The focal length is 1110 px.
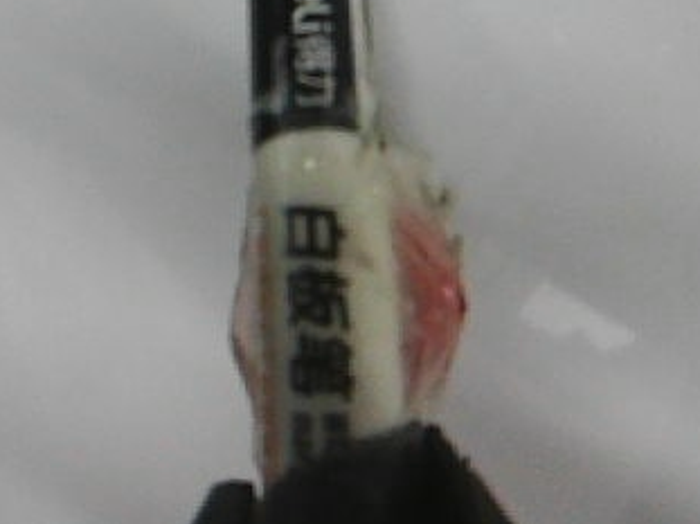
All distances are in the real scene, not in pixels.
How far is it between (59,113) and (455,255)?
0.082 m

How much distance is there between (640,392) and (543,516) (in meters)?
0.028

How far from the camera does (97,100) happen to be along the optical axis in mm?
195

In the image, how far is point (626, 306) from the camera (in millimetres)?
170

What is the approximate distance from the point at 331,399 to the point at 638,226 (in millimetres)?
74

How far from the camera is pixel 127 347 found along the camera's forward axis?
0.715ft

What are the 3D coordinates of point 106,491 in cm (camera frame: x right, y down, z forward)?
(-5.5, 5.1, 24.8)

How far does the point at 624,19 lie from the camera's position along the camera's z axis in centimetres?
16.2

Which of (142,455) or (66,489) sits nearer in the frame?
(142,455)

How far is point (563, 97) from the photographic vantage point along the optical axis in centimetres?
16.8

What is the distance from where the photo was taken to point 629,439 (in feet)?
0.566

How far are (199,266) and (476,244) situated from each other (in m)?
0.052

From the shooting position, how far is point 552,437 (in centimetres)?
17.8

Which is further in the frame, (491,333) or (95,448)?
(95,448)

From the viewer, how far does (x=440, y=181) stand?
0.573ft

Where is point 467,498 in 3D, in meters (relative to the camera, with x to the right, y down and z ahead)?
(0.011, 0.022, 0.105)

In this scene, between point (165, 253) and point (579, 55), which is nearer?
point (579, 55)
